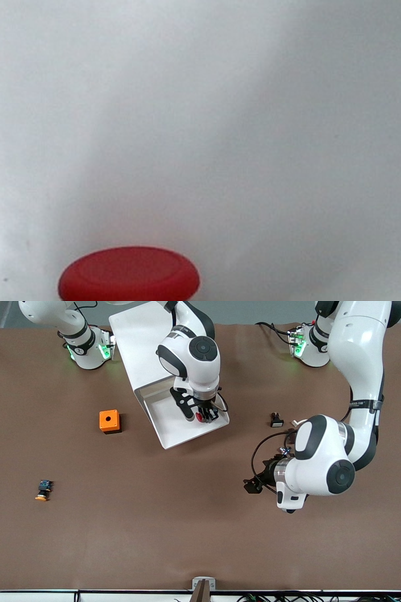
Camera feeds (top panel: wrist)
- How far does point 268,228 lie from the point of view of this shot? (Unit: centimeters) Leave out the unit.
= 18.4
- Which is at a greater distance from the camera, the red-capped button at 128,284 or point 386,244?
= point 386,244
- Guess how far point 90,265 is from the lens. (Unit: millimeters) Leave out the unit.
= 151
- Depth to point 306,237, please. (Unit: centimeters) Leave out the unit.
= 18.5
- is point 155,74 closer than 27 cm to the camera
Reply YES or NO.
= YES
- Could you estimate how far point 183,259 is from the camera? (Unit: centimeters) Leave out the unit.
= 15.8
